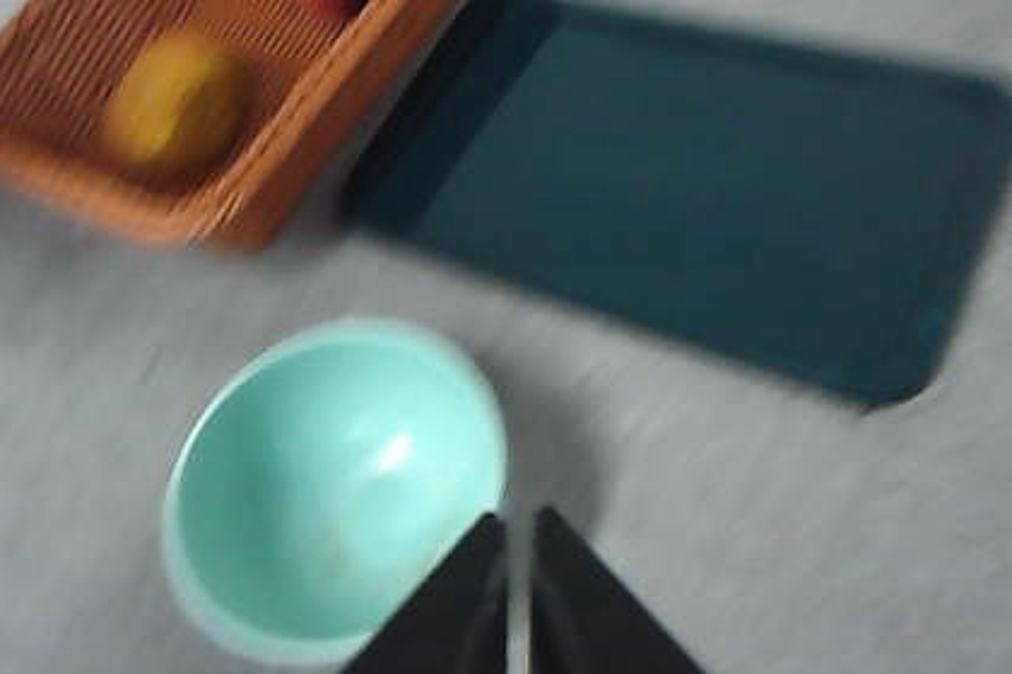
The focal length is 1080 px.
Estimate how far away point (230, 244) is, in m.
0.493
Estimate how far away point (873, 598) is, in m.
0.358
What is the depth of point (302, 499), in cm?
42.2
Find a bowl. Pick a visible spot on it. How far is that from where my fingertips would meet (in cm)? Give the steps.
Where the fingertips would meet: pixel (522, 546), depth ≈ 12.3 cm
Bowl: pixel (340, 463), depth ≈ 42.7 cm
Forward = object depth - fingertip depth = 42.7 - 12.3 = 30.4 cm
Right of the fingertips ≈ -6.9 cm
Down from the fingertips ≈ 4.0 cm
Distance = √(forward² + right² + down²) = √(30.4² + (-6.9)² + 4.0²) = 31.4 cm
